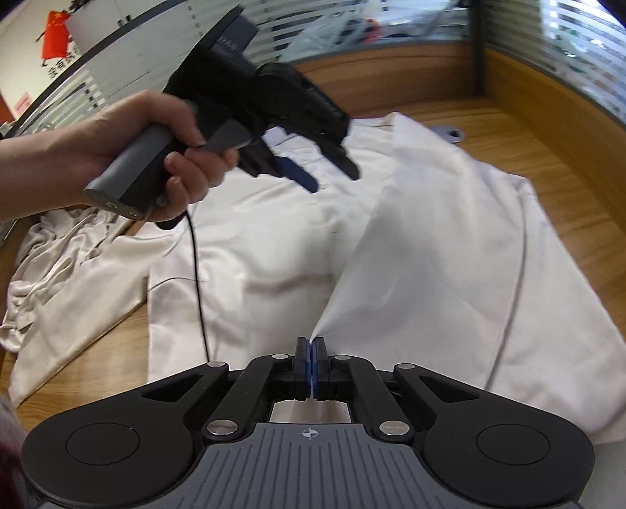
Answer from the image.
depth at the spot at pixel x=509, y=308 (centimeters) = 22
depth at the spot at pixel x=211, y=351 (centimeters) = 28
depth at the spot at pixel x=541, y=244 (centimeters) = 25
